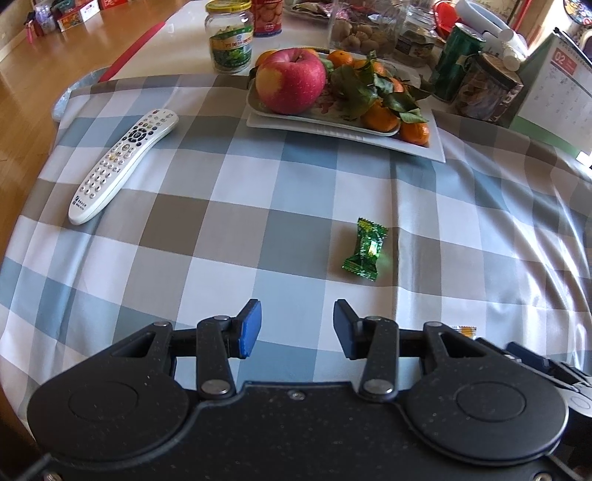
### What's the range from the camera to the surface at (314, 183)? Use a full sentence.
The surface at (314, 183) lies at roughly 289 millimeters from the camera.

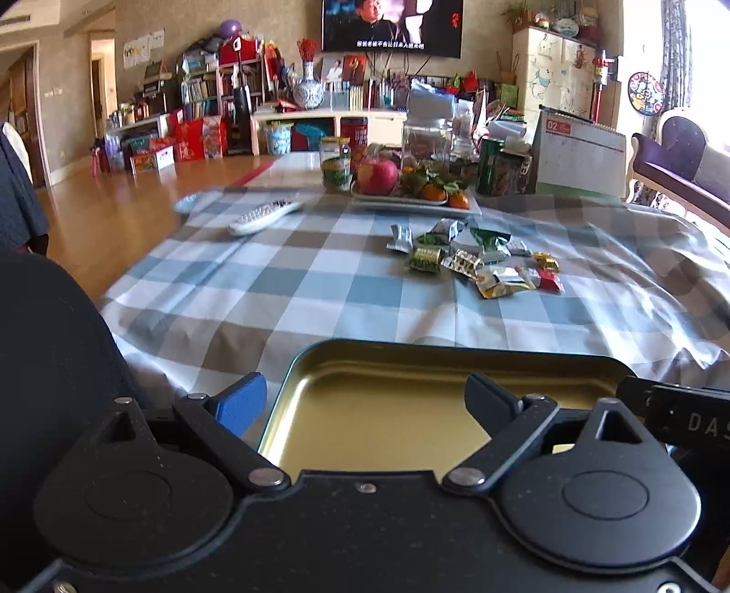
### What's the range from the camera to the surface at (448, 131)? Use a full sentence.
The surface at (448, 131) lies at roughly 752 millimeters from the camera.

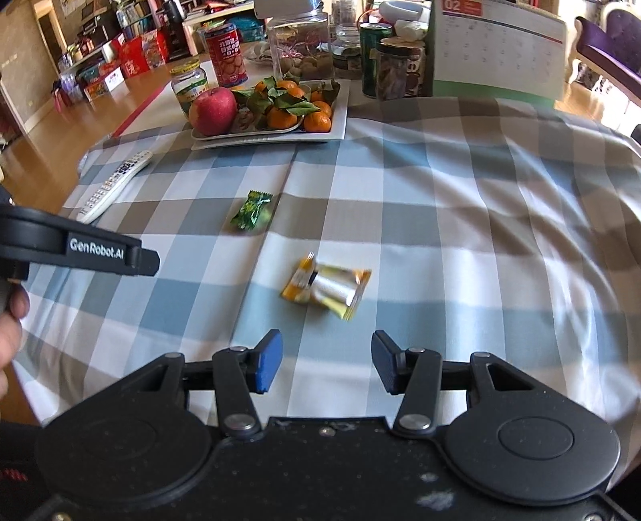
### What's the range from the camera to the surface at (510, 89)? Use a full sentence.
The surface at (510, 89) lies at roughly 357 millimeters from the camera.

